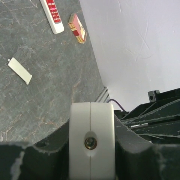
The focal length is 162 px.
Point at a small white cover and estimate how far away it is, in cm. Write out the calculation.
Location: (20, 70)
Edges: (9, 60), (30, 80)
Size in the image = sqrt((30 - 9)**2 + (80 - 60)**2) = 29 px
Actual size ~ 6.1 cm
Depth = focal length * actual size / size in the image = 162 * 6.1 / 29 = 34.1 cm
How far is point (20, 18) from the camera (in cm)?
37.2
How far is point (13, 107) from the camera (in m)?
0.319
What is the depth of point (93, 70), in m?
0.745
